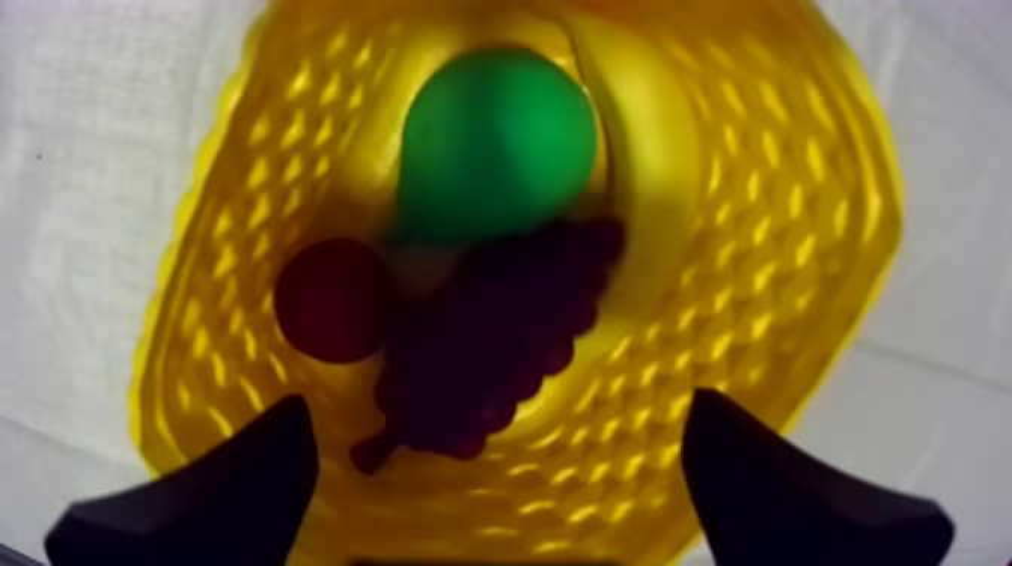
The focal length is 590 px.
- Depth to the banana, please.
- 21.1 centimetres.
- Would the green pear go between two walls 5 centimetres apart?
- Nope.
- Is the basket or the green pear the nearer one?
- The green pear.
